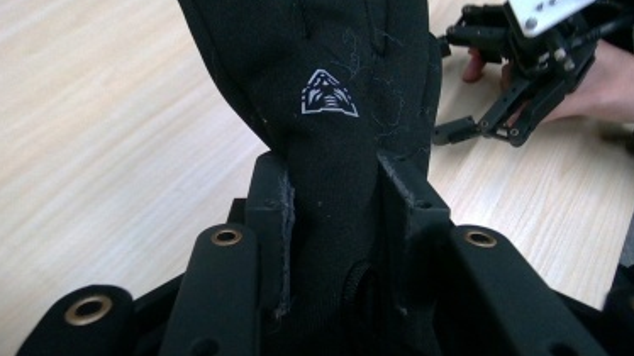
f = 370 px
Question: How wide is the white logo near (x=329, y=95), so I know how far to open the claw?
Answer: 12 mm

